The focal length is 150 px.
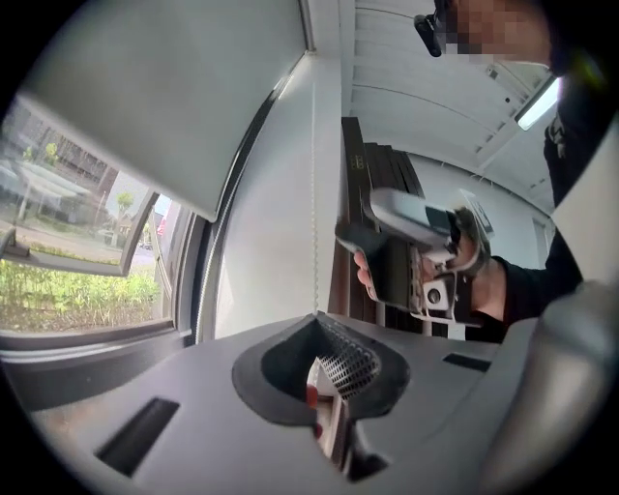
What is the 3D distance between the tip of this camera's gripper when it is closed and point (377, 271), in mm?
79

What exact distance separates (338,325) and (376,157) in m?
0.629

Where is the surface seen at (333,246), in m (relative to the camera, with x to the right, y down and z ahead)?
(0.043, -0.001, 0.274)

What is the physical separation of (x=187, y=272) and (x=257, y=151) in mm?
348

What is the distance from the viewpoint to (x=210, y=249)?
10.84 inches

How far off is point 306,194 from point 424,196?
1.523ft

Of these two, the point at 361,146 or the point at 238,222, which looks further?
the point at 361,146

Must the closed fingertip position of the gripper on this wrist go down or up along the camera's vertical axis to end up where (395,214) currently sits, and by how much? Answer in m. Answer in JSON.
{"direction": "up", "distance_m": 0.077}

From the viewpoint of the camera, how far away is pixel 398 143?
1.303m

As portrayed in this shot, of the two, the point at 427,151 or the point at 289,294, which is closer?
the point at 289,294

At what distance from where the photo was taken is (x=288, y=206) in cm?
30.2

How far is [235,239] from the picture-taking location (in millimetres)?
303

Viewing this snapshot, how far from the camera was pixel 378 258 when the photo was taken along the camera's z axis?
14.7cm

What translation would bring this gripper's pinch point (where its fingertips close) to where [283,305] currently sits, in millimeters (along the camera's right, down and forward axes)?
(-58, 60, 154)

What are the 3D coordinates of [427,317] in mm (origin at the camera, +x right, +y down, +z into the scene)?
(127, 77, 123)

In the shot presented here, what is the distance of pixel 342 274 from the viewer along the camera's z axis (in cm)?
33.3

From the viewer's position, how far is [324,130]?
33.8 cm

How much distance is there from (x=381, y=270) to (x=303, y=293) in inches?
6.28

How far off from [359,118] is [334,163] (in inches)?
59.27

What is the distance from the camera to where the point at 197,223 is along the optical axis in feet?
0.840

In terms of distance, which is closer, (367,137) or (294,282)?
(294,282)

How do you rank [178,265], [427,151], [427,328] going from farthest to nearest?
[427,151]
[427,328]
[178,265]

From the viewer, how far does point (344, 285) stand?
1.071 feet

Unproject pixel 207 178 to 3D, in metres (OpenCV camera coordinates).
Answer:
(-0.219, -0.146, 0.257)

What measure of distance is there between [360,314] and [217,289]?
1.066 feet

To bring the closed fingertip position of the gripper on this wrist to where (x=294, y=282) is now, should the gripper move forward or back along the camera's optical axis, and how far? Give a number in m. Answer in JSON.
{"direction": "forward", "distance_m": 0.160}

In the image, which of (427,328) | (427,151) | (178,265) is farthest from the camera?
(427,151)
